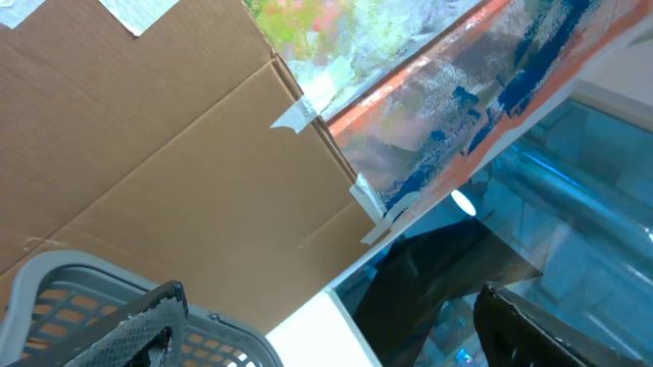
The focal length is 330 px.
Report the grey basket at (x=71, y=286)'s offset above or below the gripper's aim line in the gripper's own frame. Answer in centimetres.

Down 18.8 centimetres.

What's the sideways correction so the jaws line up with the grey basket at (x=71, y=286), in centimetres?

Left 28.2 centimetres.

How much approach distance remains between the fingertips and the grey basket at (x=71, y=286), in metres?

0.202 metres.

